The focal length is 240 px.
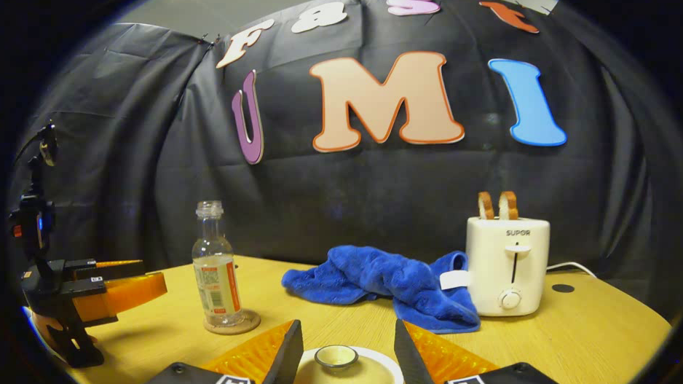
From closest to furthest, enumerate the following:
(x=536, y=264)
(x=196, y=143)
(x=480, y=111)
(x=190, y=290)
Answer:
(x=536, y=264), (x=190, y=290), (x=480, y=111), (x=196, y=143)

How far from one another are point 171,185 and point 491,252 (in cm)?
114.0

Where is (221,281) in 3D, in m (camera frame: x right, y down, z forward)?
(-0.169, 0.133, 0.272)

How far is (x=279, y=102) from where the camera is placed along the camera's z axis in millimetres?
672

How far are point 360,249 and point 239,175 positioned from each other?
0.508m

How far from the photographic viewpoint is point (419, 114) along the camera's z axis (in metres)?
0.542

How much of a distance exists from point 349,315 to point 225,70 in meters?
1.057

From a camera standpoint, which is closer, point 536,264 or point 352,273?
point 536,264

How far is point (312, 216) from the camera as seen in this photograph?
0.645 meters

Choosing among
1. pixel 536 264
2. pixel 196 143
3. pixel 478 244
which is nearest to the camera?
pixel 536 264

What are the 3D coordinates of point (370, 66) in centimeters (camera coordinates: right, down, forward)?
(7.7, -41.3, 58.5)

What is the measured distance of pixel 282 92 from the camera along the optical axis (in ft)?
2.200

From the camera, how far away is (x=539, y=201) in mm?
418

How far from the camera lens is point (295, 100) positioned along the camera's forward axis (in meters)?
0.652

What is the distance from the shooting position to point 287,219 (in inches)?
26.48

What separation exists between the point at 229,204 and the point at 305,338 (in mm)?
616

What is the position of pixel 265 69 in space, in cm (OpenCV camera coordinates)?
(-27.1, -50.4, 70.5)

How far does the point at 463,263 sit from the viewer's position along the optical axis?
371 mm

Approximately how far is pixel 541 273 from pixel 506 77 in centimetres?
56.7

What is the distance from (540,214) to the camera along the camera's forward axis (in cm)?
41.6

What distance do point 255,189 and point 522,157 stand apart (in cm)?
75.9

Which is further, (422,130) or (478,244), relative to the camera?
(422,130)

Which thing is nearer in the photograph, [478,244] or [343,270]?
[478,244]
